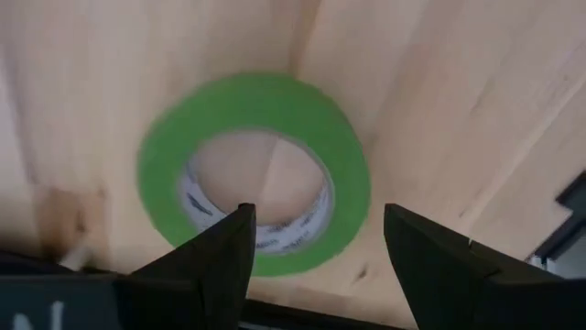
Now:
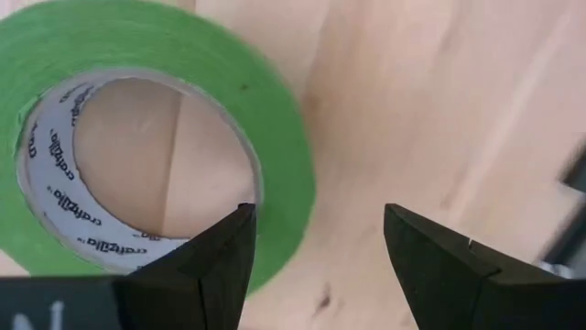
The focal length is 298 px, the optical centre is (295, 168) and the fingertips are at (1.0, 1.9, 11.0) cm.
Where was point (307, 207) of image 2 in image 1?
[364, 208]
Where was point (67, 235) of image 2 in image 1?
[195, 223]
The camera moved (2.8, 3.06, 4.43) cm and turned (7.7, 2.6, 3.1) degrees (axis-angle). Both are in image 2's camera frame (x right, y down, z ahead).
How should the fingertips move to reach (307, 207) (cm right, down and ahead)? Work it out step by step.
In image 1: (364, 208)
Lens distortion: small
Without the rotation = (364, 208) rotated by (-7.7, -2.6, -3.1) degrees = (355, 246)
Disparity in x = 355 - 307 = 48 px
Pixels from centre = 355 - 295 = 60 px
Depth = (focal length · move right - pixels from centre · move ahead) / disparity = (298 · 2.8 - 60 · 4.43) / 48 = (834.4 - 265.8) / 48 = 568.6 / 48 = 11.8 cm
Right of the camera = (x - centre x) · depth / focal length = (307 - 295) · 11.8 / 298 = 0.5 cm
Down from the camera = (y - centre y) · depth / focal length = (207 - 168) · 11.8 / 298 = 1.5 cm
From the fingertips = (right, down, depth) - fingertips = (0.5, 1.5, 11.8) - (1.0, 1.9, 11.0) = (-0.5, -0.4, 0.8) cm
Between the fingers? maybe
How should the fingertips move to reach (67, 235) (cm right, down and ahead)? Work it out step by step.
In image 1: (195, 223)
Lens distortion: small
Without the rotation = (195, 223) rotated by (-7.7, -2.6, -3.1) degrees = (180, 273)
Disparity in x = 180 - 67 = 113 px
Pixels from centre = 180 - 295 = -115 px
Depth = (focal length · move right - pixels from centre · move ahead) / disparity = (298 · 2.8 - (-115) · 4.43) / 113 = (834.4 - (-509.45)) / 113 = 1343.85 / 113 = 11.9 cm
Right of the camera ≈ -9.3 cm
Down from the camera ≈ 2.7 cm
From the fingertips = (right, down, depth) - fingertips = (-9.3, 2.7, 11.9) - (1.0, 1.9, 11.0) = (-10.3, 0.8, 0.9) cm
Between the fingers? no
